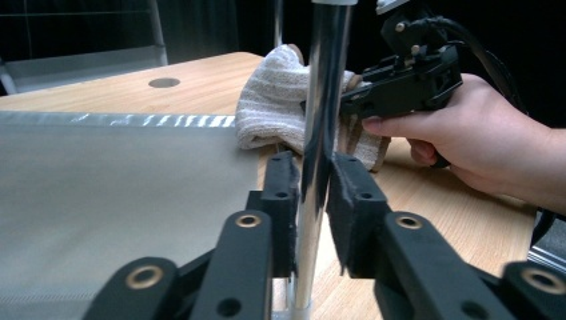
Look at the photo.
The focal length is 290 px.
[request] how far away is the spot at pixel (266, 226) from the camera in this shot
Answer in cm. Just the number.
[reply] 6.9
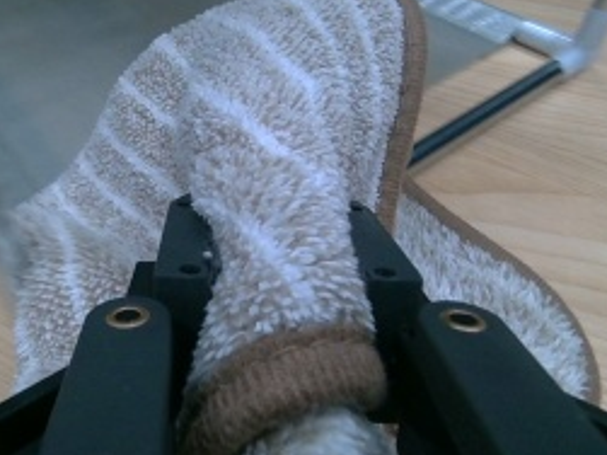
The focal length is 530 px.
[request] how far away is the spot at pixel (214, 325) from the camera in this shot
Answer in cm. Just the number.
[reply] 7.7
